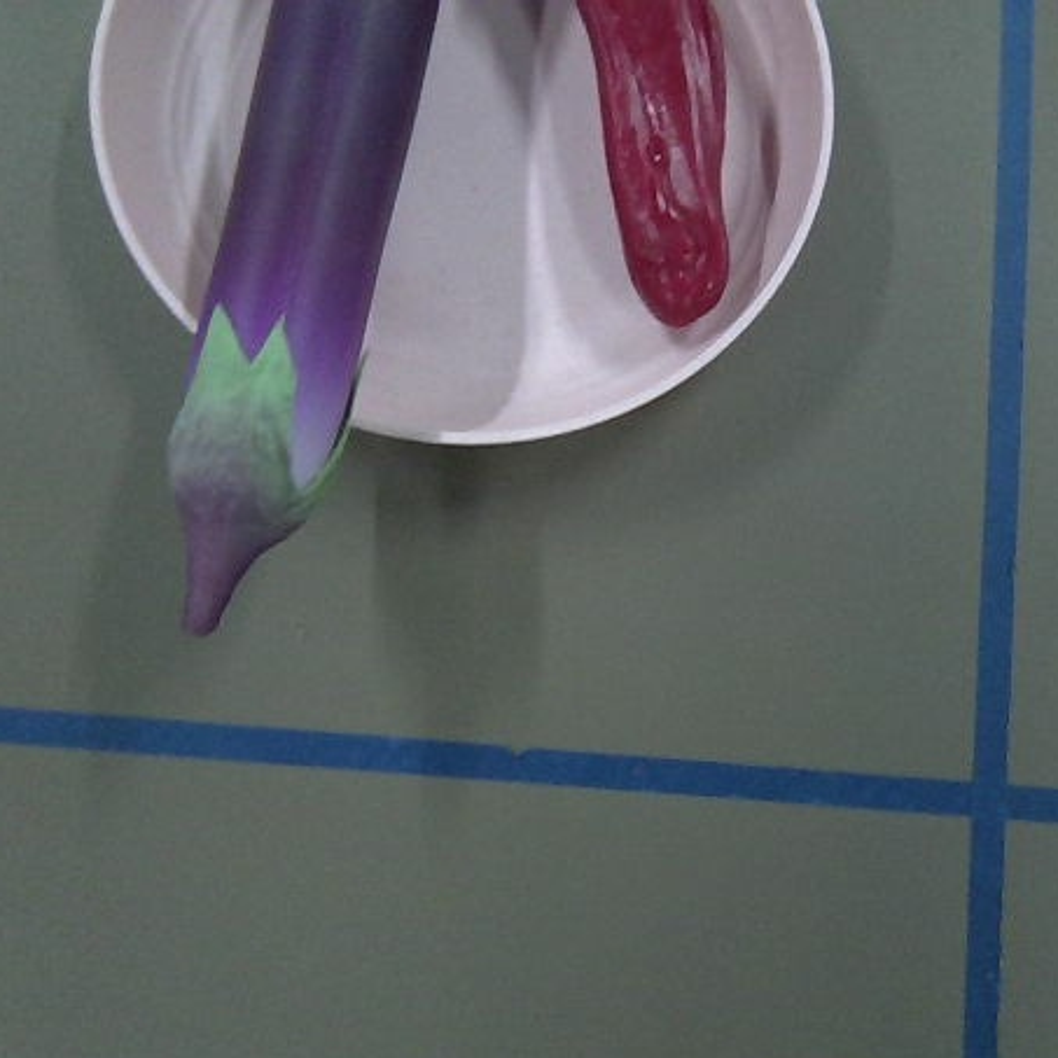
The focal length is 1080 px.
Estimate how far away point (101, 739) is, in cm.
29.5
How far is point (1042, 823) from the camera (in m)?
0.31
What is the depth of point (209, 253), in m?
0.30
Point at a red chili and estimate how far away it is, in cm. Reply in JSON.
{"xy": [657, 47], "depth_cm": 29.3}
